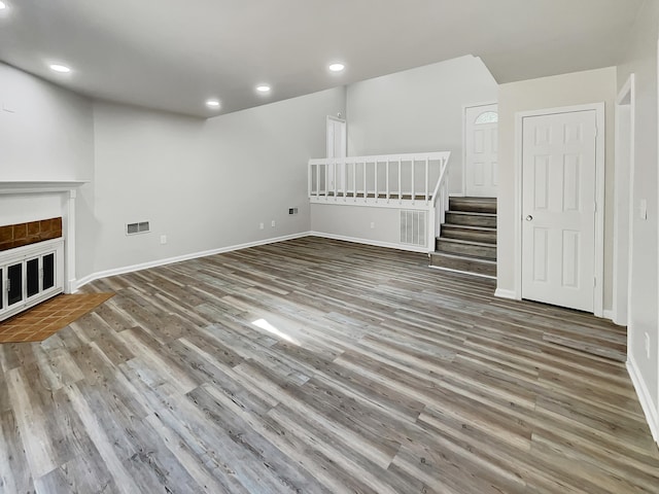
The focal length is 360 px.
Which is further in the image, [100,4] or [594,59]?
[594,59]

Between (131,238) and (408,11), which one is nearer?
(408,11)

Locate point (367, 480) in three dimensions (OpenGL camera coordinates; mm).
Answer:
(166, -1031, -1588)

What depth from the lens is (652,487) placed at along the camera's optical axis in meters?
1.53

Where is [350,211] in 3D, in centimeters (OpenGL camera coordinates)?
(46, 77, -776)

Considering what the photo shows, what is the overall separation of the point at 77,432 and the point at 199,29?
2672 millimetres

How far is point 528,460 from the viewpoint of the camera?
1691 mm

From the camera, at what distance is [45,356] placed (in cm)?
275

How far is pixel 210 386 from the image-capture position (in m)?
2.34

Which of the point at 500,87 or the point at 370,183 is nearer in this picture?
the point at 500,87

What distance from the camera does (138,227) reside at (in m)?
5.45

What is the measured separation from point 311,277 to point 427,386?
2893 millimetres

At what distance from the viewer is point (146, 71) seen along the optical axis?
139 inches

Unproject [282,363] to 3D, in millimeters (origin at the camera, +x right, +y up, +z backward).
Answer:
(-344, -859, -2639)

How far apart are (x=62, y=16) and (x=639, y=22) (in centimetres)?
376

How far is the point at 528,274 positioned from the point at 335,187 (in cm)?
481

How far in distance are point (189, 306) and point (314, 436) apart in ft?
8.16

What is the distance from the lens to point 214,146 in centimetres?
640

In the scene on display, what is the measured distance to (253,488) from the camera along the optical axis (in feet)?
5.07

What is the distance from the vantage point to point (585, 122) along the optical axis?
3438 mm

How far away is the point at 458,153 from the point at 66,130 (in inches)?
265

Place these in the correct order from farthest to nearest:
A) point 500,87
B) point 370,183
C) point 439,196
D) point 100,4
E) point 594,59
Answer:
point 370,183 → point 439,196 → point 500,87 → point 594,59 → point 100,4

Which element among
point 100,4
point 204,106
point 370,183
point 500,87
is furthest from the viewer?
point 370,183
